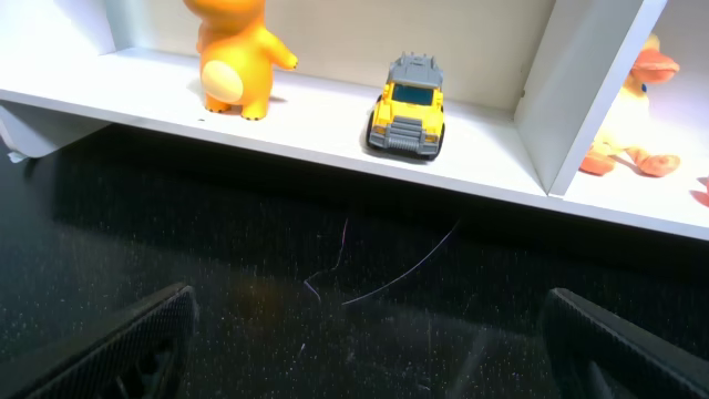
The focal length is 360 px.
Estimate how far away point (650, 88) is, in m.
0.35
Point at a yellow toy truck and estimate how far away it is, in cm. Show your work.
Pixel: (407, 126)
Endpoints: (379, 98), (442, 110)
Size in pixels = sqrt((442 - 379)^2 + (110 - 98)^2) = 64 px
Actual size ≈ 5.2 cm
Distance = focal length * actual size / size in pixels = 360 * 5.2 / 64 = 29.2 cm
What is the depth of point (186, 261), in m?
0.31
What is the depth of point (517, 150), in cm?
34.6
